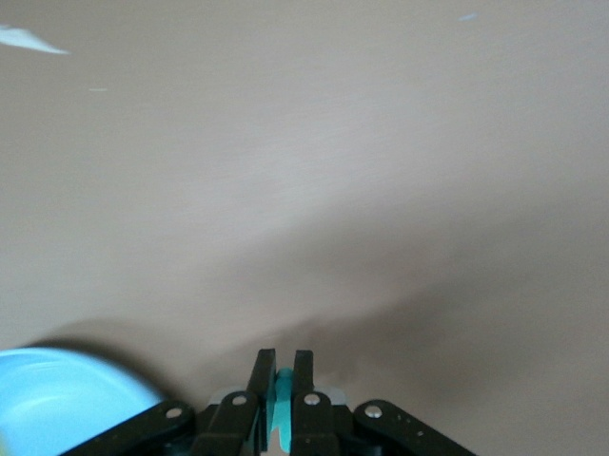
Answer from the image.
Between point (321, 403) and the blue plate @ (48, 399), the one closer to the camera is point (321, 403).
The depth of point (589, 360) is 20.9 centimeters.
The distance between the lens and point (398, 212) is 21.1 centimeters.
A string stretched from point (176, 336) to the blue plate @ (48, 399) would measure 9.1 centimeters.
The camera sees point (154, 218) at a depth of 22.2 centimeters.
